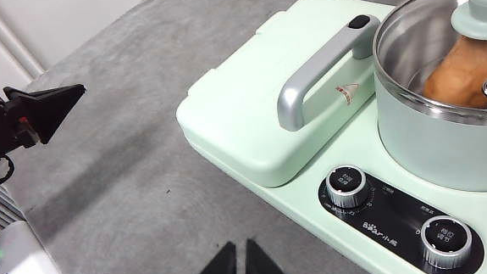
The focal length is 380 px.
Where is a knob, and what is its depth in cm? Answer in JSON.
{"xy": [445, 236], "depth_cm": 27.5}
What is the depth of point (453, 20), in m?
0.279
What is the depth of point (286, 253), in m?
0.385
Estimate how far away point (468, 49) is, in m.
0.280
